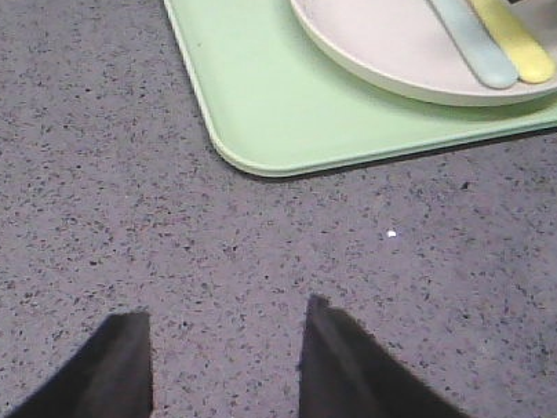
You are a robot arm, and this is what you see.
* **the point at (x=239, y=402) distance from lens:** 278 mm
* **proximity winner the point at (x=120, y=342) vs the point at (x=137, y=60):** the point at (x=120, y=342)
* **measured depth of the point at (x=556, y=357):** 305 mm
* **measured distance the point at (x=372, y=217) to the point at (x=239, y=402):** 117 mm
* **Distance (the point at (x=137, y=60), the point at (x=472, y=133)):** 196 mm
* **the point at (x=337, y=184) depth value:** 354 mm
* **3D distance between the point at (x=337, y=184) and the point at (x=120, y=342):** 261 mm
